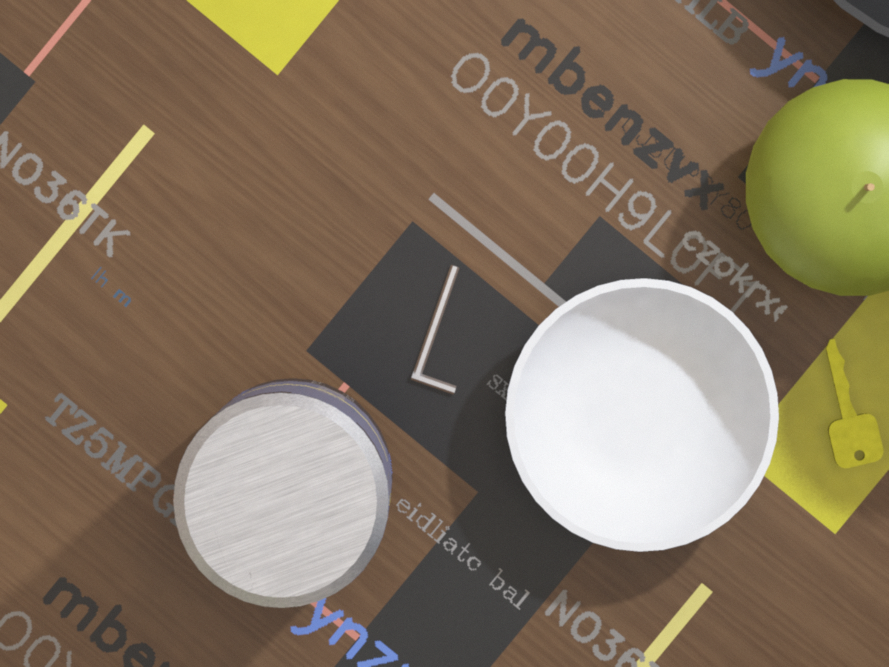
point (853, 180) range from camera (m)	1.2
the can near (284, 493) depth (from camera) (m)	1.2
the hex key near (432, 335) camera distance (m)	1.3
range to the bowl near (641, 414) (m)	1.3
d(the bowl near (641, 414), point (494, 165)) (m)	0.1
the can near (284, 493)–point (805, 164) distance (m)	0.2
